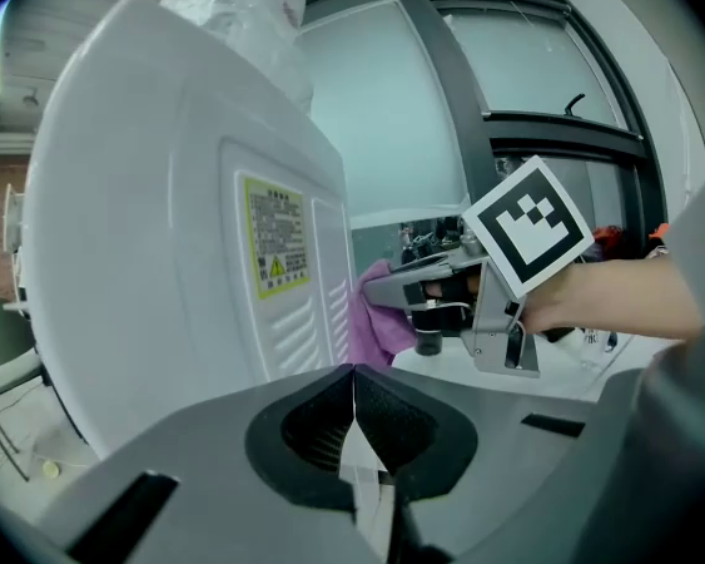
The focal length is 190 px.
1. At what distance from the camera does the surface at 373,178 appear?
about 61.4 cm
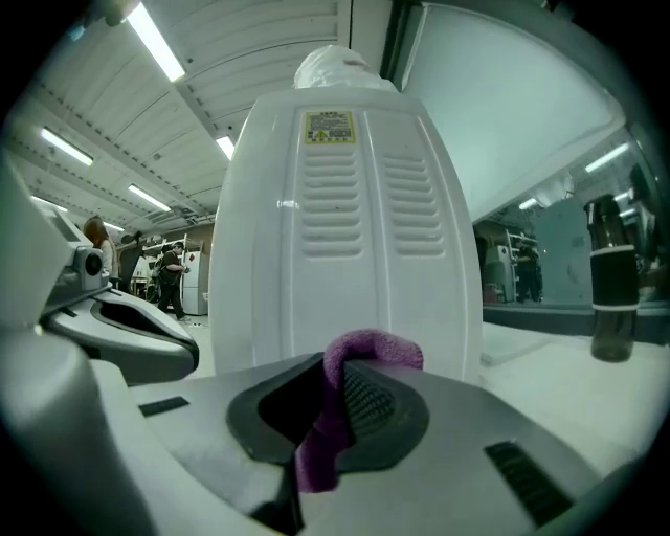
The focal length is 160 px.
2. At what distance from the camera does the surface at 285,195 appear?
about 13.7 cm
